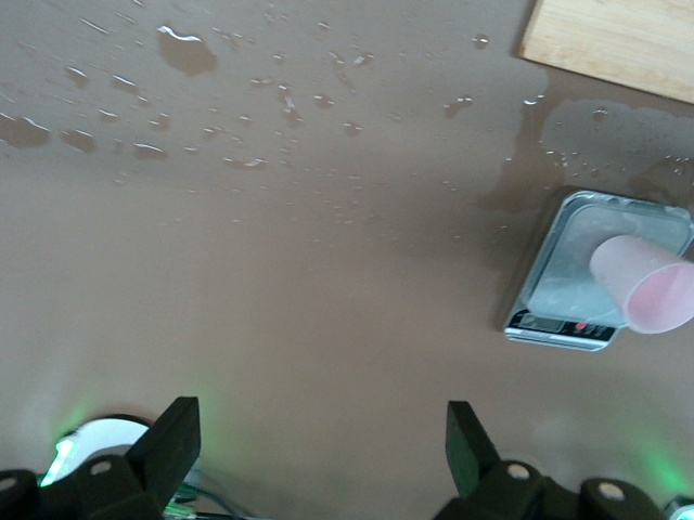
[request] Which half of the photo would a careless crop have to discard to lose the pink cup located at column 666, row 286, left or right?
[reply] Right.
[request] Suppose the picture is rotated 270 degrees counterclockwise. Is the pink cup located at column 666, row 286 then in the top or bottom half?
[reply] Bottom.
